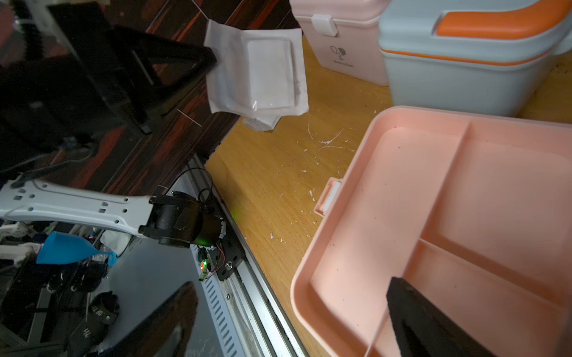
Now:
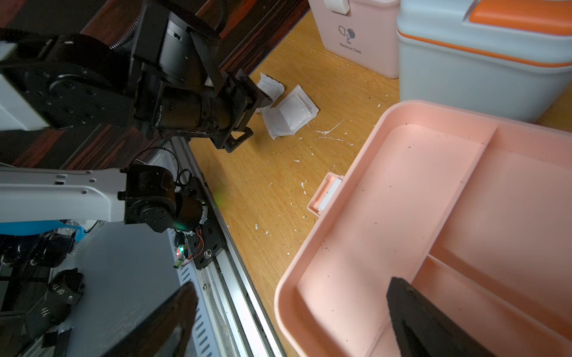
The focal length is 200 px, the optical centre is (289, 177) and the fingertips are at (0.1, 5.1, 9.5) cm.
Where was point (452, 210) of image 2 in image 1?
[439, 198]
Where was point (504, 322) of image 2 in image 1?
[497, 293]
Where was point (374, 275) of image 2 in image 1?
[377, 263]
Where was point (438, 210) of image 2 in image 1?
[429, 200]
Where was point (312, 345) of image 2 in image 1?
[327, 331]
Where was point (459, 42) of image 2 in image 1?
[432, 52]
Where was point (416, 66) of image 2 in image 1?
[400, 75]
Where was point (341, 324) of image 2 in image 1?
[351, 311]
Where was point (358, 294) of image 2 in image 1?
[365, 282]
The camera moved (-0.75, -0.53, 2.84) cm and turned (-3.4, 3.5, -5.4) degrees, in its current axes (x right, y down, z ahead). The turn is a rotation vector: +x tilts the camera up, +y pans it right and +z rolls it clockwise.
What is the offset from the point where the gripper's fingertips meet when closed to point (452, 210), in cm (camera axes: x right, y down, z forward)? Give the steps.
In image 1: (439, 198)
Lens distortion: small
Without the rotation = (439, 198) rotated by (3.4, -3.5, 5.4) degrees = (418, 198)
Disparity in x = 418 - 452 = -34 px
Pixels from centre = 418 - 289 = 129 px
Depth = (focal length × move right - pixels from centre × move ahead) / disparity = (200 × (-0.75) - 129 × 2.84) / (-34) = (-150 - 366.36) / (-34) = -516.36 / (-34) = 15.2 cm
Right of the camera ≈ 12.4 cm
Down from the camera ≈ 2.3 cm
From the fingertips = (right, down, depth) - fingertips = (12.4, 2.3, 15.2) - (0.1, 5.1, 9.5) = (12.3, -2.8, 5.7) cm
Would closing now pinch that exact spot? no
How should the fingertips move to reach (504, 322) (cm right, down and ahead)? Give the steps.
In image 1: (497, 293)
Lens distortion: small
Without the rotation = (497, 293) rotated by (3.4, -3.5, 5.4) degrees = (457, 288)
Disparity in x = 457 - 504 = -47 px
Pixels from centre = 457 - 289 = 168 px
Depth = (focal length × move right - pixels from centre × move ahead) / disparity = (200 × (-0.75) - 168 × 2.84) / (-47) = (-150 - 477.12) / (-47) = -627.12 / (-47) = 13.3 cm
Right of the camera ≈ 14.4 cm
Down from the camera ≈ 9.1 cm
From the fingertips = (right, down, depth) - fingertips = (14.4, 9.1, 13.3) - (0.1, 5.1, 9.5) = (14.3, 4.0, 3.8) cm
Would closing now pinch that exact spot? no
